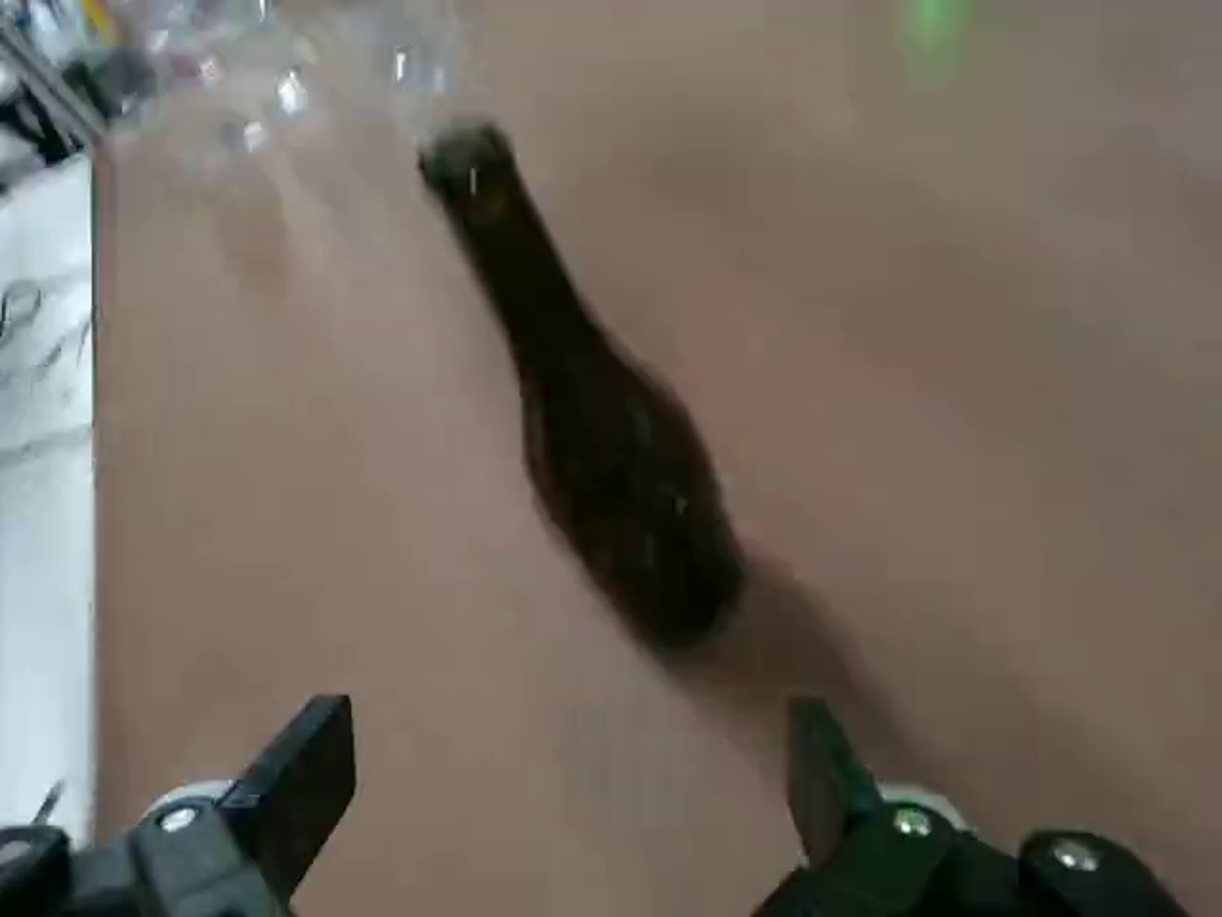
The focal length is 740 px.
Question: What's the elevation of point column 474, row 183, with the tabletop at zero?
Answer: Around 28.2 cm

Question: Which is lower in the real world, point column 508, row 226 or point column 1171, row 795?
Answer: Point column 1171, row 795

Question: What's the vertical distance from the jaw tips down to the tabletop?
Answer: Around 25.9 cm

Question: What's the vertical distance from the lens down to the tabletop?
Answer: Around 40.8 cm

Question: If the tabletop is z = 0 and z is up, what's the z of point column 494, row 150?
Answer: Around 28.6 cm

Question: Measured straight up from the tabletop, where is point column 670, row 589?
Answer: Around 5.4 cm

